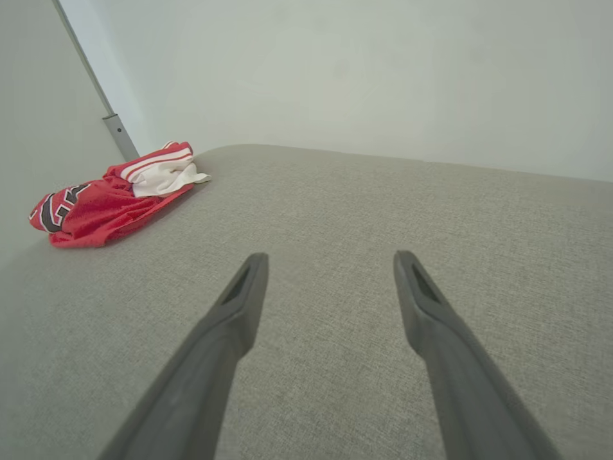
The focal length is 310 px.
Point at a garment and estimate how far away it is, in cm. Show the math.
Location: (94, 211)
Endpoints: (47, 232), (195, 166)
Size in the image = √((195 − 47)² + (232 − 166)²) = 162 px
True size ≈ 20.0 cm
Depth = focal length × true size ÷ size in the image = 310 × 20.0 ÷ 162 = 38.3 cm
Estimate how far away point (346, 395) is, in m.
0.17
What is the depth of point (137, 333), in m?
0.24
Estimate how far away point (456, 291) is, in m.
0.21
